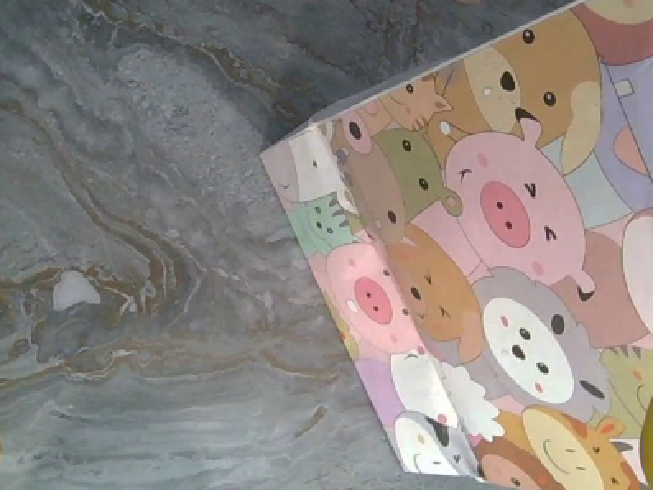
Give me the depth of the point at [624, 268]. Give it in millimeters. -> 215 mm.
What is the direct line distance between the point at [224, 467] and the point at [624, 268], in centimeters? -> 21.7 cm.
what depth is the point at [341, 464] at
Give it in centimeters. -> 37.5 cm.
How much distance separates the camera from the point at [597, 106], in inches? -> 7.8 in.
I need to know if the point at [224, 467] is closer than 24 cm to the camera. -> No.
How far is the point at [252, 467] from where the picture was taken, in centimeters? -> 34.3 cm.
